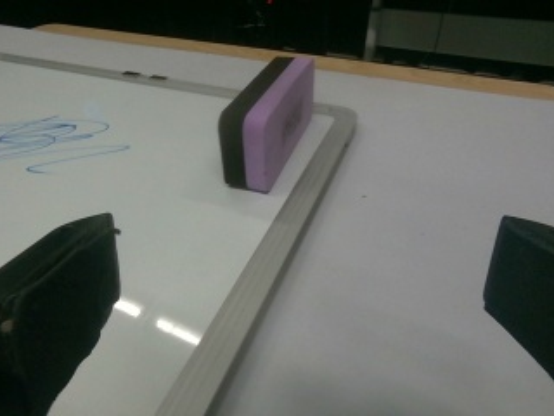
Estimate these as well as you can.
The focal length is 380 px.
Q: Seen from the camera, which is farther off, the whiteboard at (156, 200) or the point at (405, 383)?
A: the whiteboard at (156, 200)
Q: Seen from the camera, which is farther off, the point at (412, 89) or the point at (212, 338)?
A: the point at (412, 89)
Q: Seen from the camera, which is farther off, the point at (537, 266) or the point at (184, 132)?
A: the point at (184, 132)
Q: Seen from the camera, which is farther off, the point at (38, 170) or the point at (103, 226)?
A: the point at (38, 170)
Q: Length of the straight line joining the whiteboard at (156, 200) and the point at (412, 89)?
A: 28.0 centimeters
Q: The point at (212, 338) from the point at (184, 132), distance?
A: 18.0 centimeters
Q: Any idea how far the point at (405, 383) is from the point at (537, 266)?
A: 9.9 centimeters
